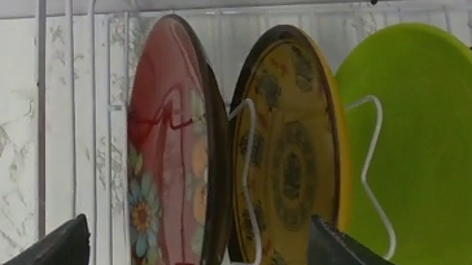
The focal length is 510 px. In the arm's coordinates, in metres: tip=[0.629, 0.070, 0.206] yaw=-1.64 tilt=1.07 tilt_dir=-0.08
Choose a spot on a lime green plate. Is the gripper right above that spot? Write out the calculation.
Lime green plate: at (442, 169)
Where the gripper would land: (195, 239)
Offset right in the image ≈ 0.109 m
Offset up in the image ≈ 0.031 m
Image right, in the arm's axes = (cos(yaw), sin(yaw)) = (cos(-1.64), sin(-1.64)) = (-0.069, -0.998)
Image up, in the arm's axes = (-sin(yaw), cos(yaw)) = (0.998, -0.069)
Move = offset right × image right + offset up × image up = 0.109 × (-0.069, -0.998) + 0.031 × (0.998, -0.069) = (0.023, -0.111) m
New position = tip + move = (0.629, 0.070) + (0.023, -0.111) = (0.652, -0.041) m
Distance to move = √(0.023² + (-0.111)²) = 0.113 m
Lined up (within 0.02 m)? 0.113 ≥ 0.02, so no
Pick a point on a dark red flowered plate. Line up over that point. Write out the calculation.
Dark red flowered plate: at (177, 121)
Where the gripper would land: (195, 239)
Offset right in the image ≈ -0.007 m
Offset up in the image ≈ 0.050 m
Image right, in the arm's axes = (cos(yaw), sin(yaw)) = (cos(-1.64), sin(-1.64)) = (-0.069, -0.998)
Image up, in the arm's axes = (-sin(yaw), cos(yaw)) = (0.998, -0.069)
Move = offset right × image right + offset up × image up = -0.007 × (-0.069, -0.998) + 0.050 × (0.998, -0.069) = (0.050, 0.004) m
New position = tip + move = (0.629, 0.070) + (0.050, 0.004) = (0.679, 0.074) m
Distance to move = √(0.050² + 0.004²) = 0.050 m
Lined up before the move (within 0.02 m)? 0.050 ≥ 0.02, so no
